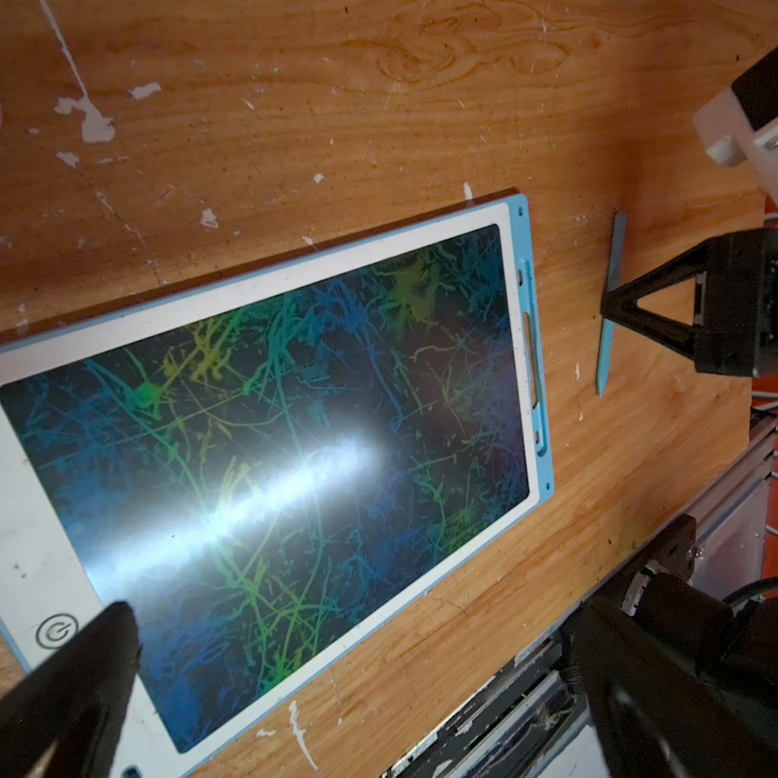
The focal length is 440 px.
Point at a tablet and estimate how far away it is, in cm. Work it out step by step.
Location: (244, 458)
Opposite edges: (192, 291), (308, 680)
Span in pixels = √((308 - 192)² + (680 - 291)²) = 406 px
Real span ≈ 18.8 cm
Depth = focal length · real span / span in pixels = 440 · 18.8 / 406 = 20.4 cm
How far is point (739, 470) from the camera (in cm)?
48.9
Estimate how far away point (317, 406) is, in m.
0.202
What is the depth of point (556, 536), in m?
0.325
